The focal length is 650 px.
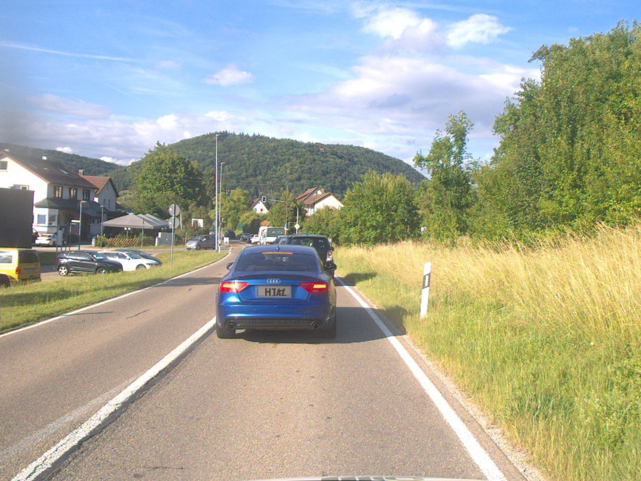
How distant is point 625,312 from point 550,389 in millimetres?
2502

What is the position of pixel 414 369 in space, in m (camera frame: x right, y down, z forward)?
(1.11, 1.45, 7.61)

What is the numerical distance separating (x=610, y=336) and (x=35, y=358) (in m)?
7.02

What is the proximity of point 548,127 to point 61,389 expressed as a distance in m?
16.2

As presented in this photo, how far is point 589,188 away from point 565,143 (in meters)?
1.31

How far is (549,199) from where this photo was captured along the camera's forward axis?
671 inches

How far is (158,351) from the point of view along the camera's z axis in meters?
8.71

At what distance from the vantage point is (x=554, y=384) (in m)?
5.79

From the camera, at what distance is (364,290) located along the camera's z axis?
18.4 meters

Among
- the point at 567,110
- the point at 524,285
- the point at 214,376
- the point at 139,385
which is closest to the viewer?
the point at 139,385

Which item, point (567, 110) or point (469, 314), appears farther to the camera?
point (567, 110)

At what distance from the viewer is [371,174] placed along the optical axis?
176 feet

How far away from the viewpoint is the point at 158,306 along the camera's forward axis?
14440 mm

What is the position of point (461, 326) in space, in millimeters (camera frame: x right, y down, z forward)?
(2024, 1169, 9223)

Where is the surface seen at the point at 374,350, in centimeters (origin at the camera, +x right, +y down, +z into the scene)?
(74, 144, 888)

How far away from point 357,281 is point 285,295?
1252cm

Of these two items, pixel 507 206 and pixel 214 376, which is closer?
pixel 214 376

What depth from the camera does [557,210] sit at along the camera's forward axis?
16.8 metres

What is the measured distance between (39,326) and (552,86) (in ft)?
49.9

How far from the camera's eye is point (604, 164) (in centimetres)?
1624

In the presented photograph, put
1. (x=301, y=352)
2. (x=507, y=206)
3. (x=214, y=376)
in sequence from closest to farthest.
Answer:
1. (x=214, y=376)
2. (x=301, y=352)
3. (x=507, y=206)

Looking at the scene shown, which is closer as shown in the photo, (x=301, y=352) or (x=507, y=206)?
(x=301, y=352)

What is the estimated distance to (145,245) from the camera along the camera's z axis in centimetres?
7684
